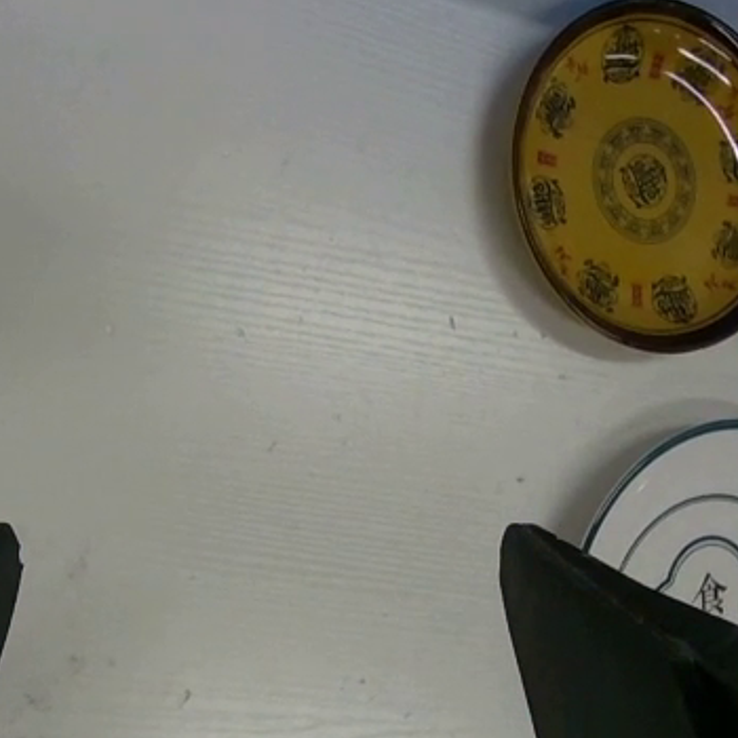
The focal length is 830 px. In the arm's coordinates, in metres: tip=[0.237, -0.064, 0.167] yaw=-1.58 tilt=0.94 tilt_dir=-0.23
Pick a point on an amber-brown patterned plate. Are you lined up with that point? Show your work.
Amber-brown patterned plate: pixel (656, 144)
Spot straight below the gripper: (163, 502)
Offset right in the picture ≈ 0.216 m
Offset up in the picture ≈ 0.154 m
Picture right, in the arm's axes = (cos(yaw), sin(yaw)) = (cos(-1.58), sin(-1.58)) = (-0.009, -1.000)
Picture up, in the arm's axes = (-sin(yaw), cos(yaw)) = (1.000, -0.009)
Move = offset right × picture right + offset up × picture up = 0.216 × (-0.009, -1.000) + 0.154 × (1.000, -0.009) = (0.152, -0.217) m
Target = tip + move = (0.237, -0.064) + (0.152, -0.217) = (0.389, -0.281) m
Distance to move = √(0.152² + (-0.217)²) = 0.265 m
Lined up (within 0.02 m)? 0.265 ≥ 0.02, so no
